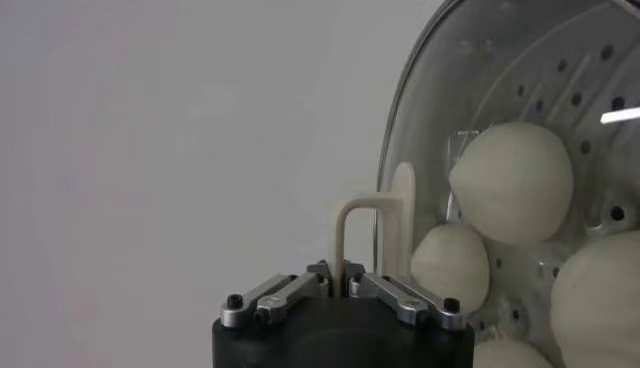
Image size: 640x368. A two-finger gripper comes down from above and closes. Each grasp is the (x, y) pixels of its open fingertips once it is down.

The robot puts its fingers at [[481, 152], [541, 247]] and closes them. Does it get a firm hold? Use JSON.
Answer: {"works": true}

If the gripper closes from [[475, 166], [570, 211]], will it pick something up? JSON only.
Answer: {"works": true}

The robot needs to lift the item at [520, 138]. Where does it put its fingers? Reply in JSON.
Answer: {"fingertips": [[490, 241], [534, 120]]}

